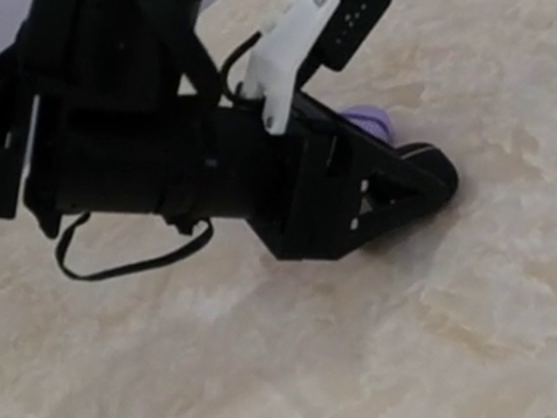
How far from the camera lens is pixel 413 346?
0.402 metres

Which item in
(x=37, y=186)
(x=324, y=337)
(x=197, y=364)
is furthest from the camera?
(x=197, y=364)

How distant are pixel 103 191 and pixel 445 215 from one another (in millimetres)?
197

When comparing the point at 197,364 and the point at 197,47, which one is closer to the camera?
the point at 197,47

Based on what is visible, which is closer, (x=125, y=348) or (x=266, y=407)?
(x=266, y=407)

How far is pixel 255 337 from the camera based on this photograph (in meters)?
0.460

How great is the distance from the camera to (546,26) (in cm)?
53.9

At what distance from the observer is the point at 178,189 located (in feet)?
1.239

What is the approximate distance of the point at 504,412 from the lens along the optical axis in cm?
35.1

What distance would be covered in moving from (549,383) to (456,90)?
0.793ft

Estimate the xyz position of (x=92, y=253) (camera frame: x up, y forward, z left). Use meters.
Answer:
(-0.033, 0.603, 0.139)

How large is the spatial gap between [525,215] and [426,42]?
208mm

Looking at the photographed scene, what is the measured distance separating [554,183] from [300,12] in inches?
6.68

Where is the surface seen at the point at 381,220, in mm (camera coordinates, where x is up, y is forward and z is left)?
(-6, 427, -54)

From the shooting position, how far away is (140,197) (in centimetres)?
37.3

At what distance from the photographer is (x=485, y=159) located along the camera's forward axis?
1.554ft

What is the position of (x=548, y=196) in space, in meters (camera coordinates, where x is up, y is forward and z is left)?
(0.008, 0.430, -0.147)

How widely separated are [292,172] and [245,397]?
0.128 meters

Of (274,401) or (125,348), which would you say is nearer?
(274,401)

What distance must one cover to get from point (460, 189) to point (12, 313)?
1.132ft

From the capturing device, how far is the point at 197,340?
0.482 m

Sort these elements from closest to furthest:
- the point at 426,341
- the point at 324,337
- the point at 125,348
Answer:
1. the point at 426,341
2. the point at 324,337
3. the point at 125,348

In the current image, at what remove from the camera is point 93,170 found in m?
0.358
